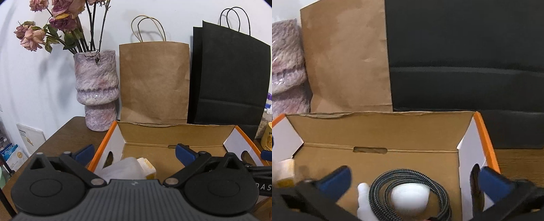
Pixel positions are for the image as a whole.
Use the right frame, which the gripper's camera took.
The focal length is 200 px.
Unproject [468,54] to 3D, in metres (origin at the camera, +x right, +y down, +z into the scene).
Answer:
(0.081, -0.076, 0.257)

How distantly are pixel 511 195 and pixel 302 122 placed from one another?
0.342 m

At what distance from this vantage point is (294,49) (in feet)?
1.202

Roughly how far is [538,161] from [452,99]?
0.545 ft

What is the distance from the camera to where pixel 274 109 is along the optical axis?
38.9cm

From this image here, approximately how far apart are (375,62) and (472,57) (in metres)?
0.162

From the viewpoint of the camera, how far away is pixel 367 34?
0.323m

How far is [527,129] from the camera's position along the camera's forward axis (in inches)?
10.81

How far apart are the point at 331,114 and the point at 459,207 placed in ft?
0.765

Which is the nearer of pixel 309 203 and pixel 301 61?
pixel 309 203

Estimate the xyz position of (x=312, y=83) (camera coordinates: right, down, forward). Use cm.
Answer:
(-20.9, -6.2, 40.8)

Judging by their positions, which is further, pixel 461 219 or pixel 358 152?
pixel 358 152

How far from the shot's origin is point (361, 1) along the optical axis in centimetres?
30.5

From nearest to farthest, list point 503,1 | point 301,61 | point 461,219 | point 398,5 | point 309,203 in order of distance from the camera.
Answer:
point 309,203
point 461,219
point 503,1
point 398,5
point 301,61

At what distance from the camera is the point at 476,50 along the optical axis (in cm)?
25.2

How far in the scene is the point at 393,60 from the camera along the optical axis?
0.931ft

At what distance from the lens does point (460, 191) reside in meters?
0.228
